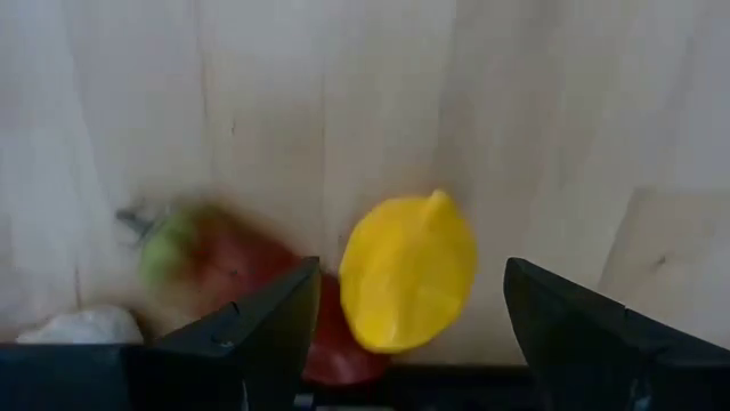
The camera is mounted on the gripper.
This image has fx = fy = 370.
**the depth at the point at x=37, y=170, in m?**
I'd say 0.147 metres.

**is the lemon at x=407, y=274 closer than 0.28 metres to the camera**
Yep

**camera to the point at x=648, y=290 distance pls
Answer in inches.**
The depth is 7.8 inches.

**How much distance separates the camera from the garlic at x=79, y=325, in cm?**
15.6 centimetres from the camera.

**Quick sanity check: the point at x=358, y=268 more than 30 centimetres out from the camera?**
Nope

